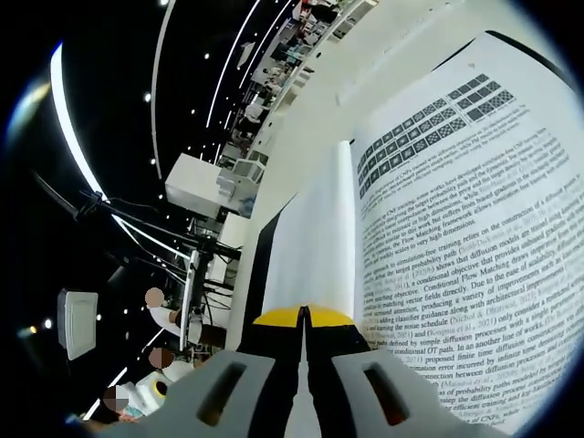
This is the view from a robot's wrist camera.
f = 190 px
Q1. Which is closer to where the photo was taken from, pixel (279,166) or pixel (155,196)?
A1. pixel (279,166)

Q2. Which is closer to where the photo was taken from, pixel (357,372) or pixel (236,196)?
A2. pixel (357,372)

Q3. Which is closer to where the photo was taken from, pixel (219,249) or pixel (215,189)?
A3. pixel (219,249)

